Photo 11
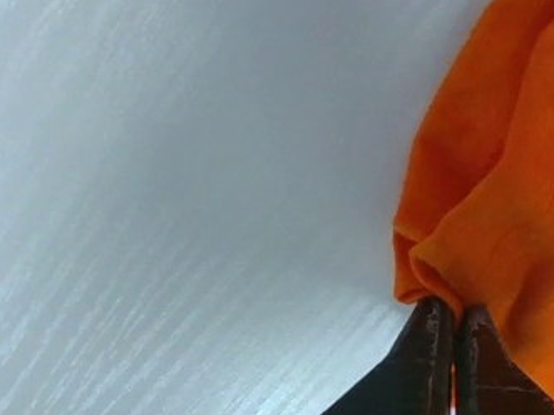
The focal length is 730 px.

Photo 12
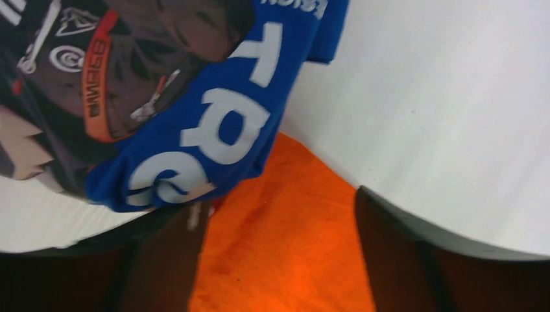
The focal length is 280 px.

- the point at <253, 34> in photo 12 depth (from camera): 5 inches
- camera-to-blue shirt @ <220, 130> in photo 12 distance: 4 inches
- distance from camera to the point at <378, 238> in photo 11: 5 inches
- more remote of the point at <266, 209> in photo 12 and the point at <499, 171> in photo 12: The point at <499, 171> in photo 12
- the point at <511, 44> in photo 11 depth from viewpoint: 5 inches
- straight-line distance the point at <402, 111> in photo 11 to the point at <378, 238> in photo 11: 1 inch
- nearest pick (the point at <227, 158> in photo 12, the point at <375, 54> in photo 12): The point at <227, 158> in photo 12
